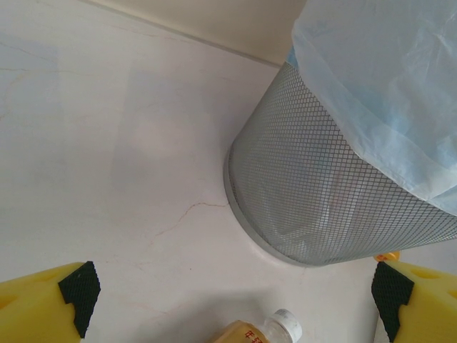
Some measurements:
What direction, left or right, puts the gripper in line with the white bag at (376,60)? Aligning the TCP with the white bag at (376,60) requires a shift to the right.
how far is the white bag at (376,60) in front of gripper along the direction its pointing The white bag at (376,60) lies ahead of the gripper tips, along the gripper axis, by 77 mm.
